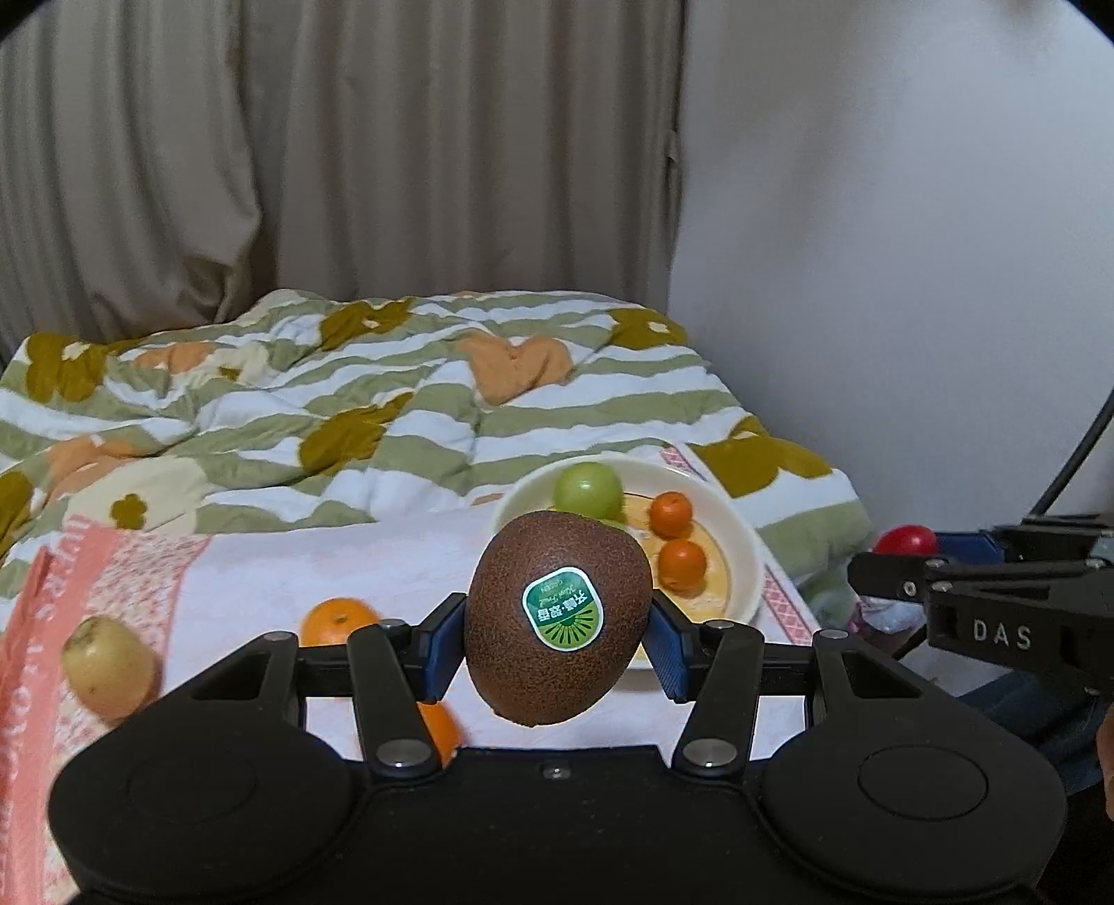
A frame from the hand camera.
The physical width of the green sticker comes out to 1.8 cm.
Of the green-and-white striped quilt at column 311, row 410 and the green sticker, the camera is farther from the green-and-white striped quilt.
